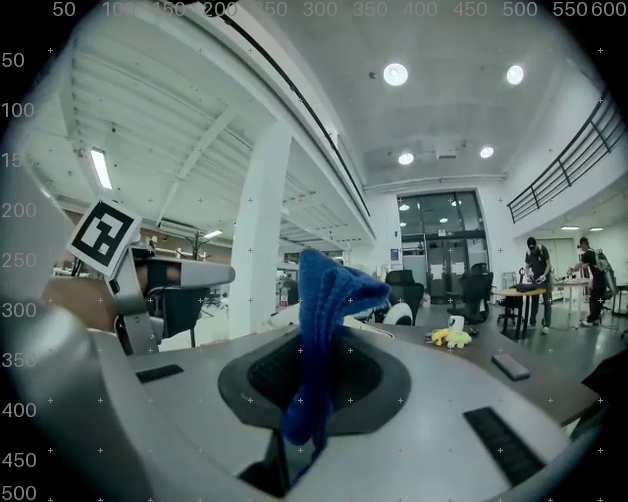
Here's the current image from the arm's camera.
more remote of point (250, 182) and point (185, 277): point (250, 182)
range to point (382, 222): 5.70 m
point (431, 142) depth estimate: 3.58 m
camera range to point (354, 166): 4.88 m
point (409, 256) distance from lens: 5.21 m
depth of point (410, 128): 3.58 m
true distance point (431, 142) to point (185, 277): 6.45 m
